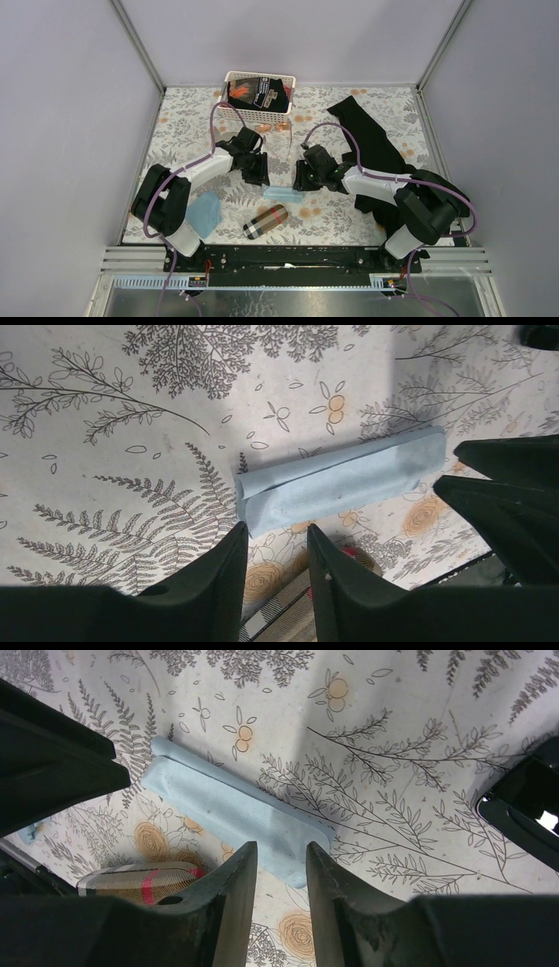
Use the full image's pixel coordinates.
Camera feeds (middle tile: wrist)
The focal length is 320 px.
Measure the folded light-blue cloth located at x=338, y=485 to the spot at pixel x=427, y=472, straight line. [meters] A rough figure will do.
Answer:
0.07
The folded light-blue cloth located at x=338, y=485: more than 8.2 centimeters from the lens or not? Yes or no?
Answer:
Yes
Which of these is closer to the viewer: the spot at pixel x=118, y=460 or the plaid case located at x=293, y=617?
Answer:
spot at pixel x=118, y=460
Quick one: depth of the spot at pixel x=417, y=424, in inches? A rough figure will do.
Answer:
8
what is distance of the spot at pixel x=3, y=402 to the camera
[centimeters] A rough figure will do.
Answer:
12
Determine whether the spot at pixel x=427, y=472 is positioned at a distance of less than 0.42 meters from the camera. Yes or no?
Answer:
Yes
